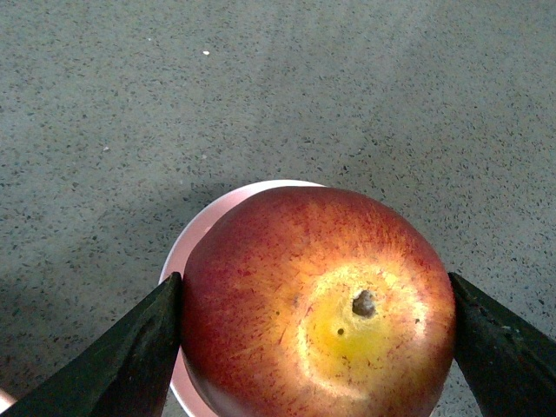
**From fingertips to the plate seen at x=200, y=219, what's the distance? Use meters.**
roughly 0.070 metres

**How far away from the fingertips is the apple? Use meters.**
roughly 0.027 metres

